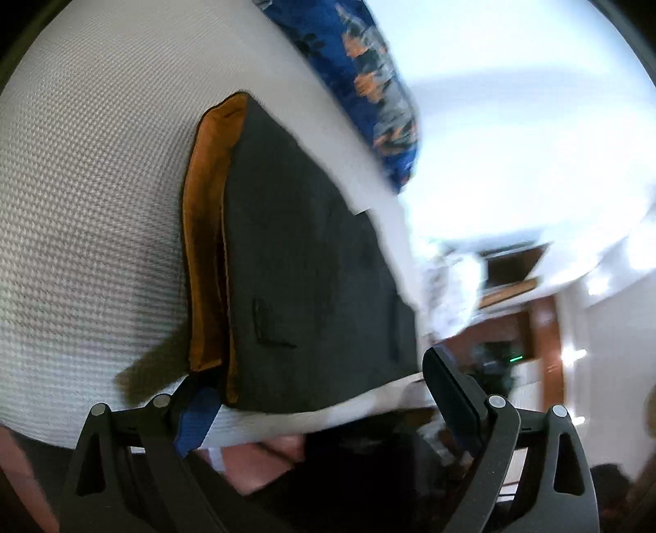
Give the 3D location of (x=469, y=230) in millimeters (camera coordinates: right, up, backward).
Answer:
(809, 274, -1274)

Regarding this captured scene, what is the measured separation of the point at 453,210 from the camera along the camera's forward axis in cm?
111.5

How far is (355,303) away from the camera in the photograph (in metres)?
0.25

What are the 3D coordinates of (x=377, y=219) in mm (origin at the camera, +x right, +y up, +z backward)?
(101, 120, -503)

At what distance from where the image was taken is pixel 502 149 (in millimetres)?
701

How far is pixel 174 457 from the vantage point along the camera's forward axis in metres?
0.04

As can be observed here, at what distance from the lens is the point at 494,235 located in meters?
1.33

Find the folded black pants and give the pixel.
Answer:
(311, 287)

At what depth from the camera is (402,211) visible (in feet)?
2.86

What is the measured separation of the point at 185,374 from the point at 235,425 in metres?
0.04

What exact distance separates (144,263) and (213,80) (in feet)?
0.52

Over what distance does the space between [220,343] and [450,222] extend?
4.386 feet

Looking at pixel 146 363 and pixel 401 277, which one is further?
pixel 401 277

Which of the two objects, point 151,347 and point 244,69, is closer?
point 151,347

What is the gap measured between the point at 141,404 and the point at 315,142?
0.32 meters

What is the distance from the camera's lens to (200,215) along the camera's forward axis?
0.384ft

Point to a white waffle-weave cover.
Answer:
(95, 171)

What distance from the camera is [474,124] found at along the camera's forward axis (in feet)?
2.06

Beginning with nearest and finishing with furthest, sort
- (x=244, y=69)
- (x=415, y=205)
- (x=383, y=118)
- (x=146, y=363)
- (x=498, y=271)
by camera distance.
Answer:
(x=146, y=363)
(x=244, y=69)
(x=383, y=118)
(x=415, y=205)
(x=498, y=271)
